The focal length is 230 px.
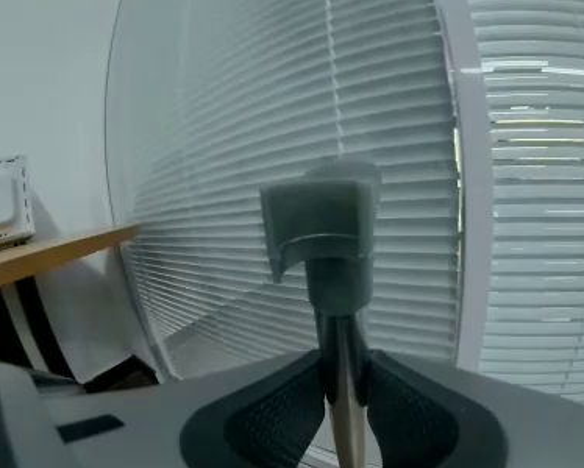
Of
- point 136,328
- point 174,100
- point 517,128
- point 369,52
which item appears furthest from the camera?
point 136,328

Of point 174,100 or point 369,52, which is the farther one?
point 174,100

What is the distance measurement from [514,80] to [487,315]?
287 mm

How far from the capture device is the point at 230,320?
1.727 ft

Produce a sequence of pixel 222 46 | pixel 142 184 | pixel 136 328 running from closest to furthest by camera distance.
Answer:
pixel 222 46 → pixel 142 184 → pixel 136 328

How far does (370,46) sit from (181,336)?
855 mm

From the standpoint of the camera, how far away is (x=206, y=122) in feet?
1.41

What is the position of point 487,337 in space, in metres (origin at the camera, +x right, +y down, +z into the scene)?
(0.251, 0.140, 0.225)

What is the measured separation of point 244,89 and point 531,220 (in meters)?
0.45

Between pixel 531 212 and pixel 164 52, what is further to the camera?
pixel 164 52

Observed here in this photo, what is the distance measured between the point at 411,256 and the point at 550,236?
6.74 inches

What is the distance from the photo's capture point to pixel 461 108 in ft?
0.65

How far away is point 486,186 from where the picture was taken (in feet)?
0.65

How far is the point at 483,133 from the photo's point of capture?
189 mm

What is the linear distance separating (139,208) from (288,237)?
2.427ft

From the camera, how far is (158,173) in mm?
565

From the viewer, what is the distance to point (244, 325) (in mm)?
501

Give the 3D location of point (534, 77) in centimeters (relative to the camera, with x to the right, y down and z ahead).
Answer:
(24.5, -17.8, 14.0)

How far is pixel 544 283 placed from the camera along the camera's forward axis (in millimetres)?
173

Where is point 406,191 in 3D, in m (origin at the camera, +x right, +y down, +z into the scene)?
(0.134, -0.053, 0.255)

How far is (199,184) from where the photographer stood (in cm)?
47.6

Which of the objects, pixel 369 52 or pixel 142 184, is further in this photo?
pixel 142 184

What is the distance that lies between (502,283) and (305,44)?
1.359 ft
